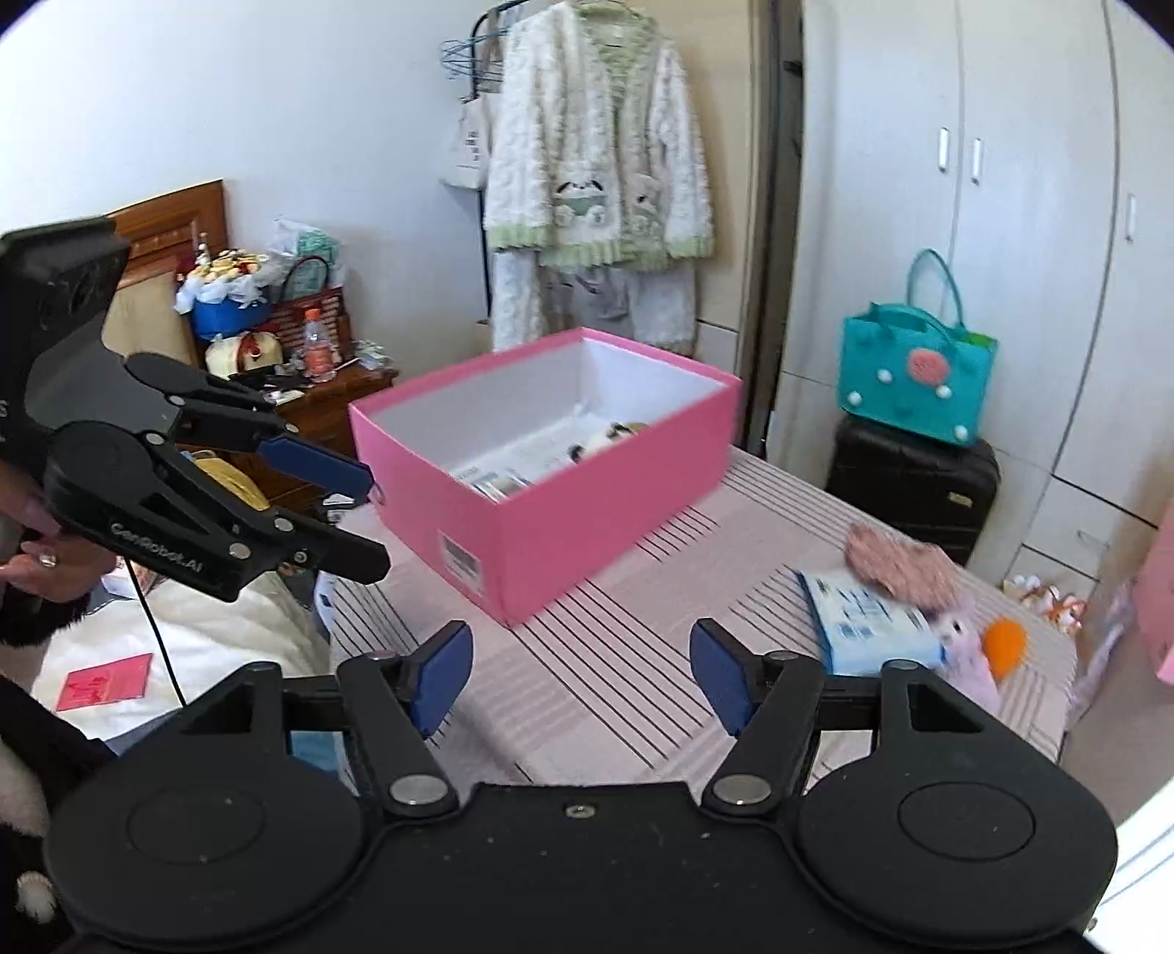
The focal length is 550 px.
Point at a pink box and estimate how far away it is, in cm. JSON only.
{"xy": [511, 412], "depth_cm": 56.2}
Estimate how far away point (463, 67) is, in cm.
108.5
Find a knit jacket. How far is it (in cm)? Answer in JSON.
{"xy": [596, 166], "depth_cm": 98.3}
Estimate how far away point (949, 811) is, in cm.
4.3
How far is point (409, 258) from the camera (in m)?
1.459
